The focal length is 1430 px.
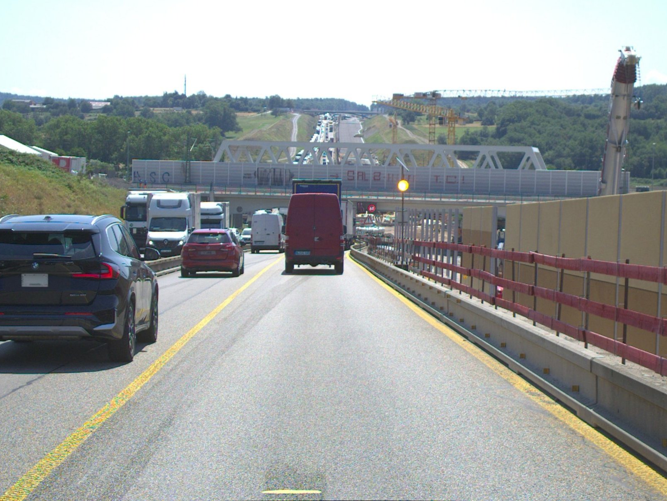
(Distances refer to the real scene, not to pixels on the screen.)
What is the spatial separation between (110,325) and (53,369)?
88cm

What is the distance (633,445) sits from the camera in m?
9.88

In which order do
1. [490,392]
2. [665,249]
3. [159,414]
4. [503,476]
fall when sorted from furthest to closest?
[665,249], [490,392], [159,414], [503,476]

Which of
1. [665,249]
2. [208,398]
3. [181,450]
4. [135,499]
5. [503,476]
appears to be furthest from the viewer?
[665,249]

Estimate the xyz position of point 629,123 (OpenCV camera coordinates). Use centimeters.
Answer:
(1404, -596, 6778)

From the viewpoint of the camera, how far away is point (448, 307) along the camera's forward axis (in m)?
24.9

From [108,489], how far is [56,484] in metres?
0.36

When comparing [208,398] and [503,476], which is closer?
[503,476]

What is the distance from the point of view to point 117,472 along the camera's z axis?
348 inches

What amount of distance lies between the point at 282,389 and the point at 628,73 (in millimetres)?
56276

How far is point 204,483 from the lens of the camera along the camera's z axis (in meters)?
8.43

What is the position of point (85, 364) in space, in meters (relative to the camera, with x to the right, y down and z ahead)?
(-2.69, 1.23, 15.54)

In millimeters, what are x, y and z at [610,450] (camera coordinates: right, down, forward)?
(1939, 1385, 9984)

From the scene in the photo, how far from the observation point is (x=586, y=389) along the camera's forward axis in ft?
38.6

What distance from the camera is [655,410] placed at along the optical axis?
9.61 meters

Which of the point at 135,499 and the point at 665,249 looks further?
the point at 665,249

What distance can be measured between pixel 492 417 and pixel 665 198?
2541 cm

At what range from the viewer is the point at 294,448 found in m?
9.86

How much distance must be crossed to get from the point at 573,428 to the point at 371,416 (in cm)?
162

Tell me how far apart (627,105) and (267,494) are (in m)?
61.4

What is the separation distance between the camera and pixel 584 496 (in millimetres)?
8230

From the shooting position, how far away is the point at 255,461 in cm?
928
